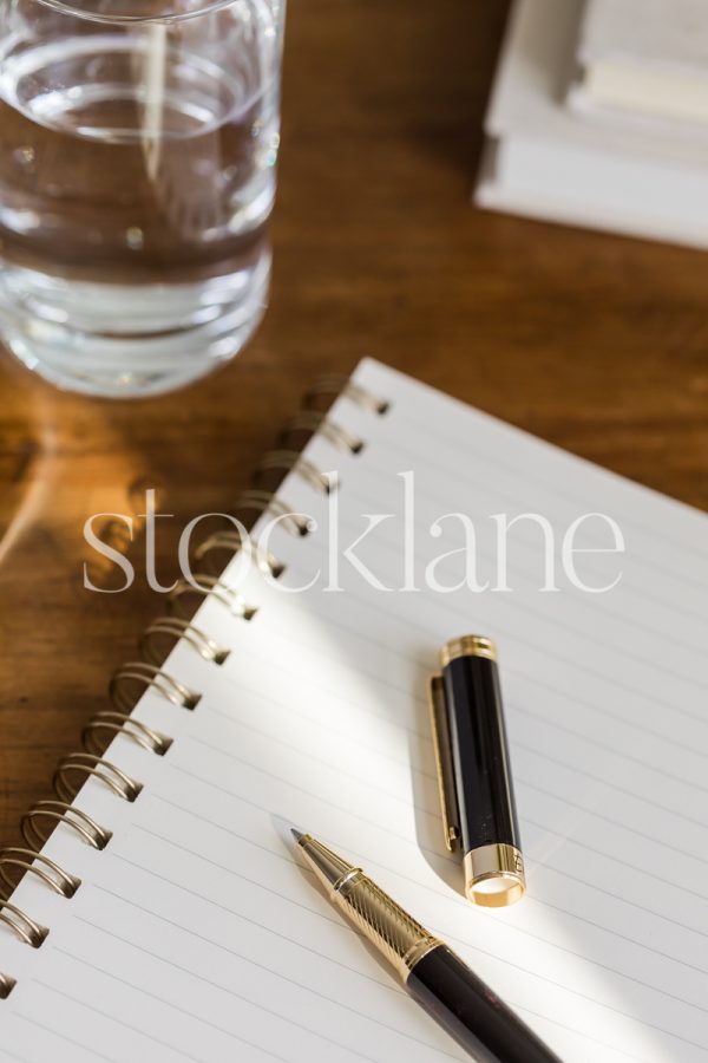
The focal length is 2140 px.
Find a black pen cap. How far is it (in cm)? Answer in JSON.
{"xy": [477, 770], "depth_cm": 45.2}
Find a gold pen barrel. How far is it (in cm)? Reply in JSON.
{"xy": [369, 908], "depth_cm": 43.4}
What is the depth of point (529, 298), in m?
0.575
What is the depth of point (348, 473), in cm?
50.9
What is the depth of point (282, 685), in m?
0.469
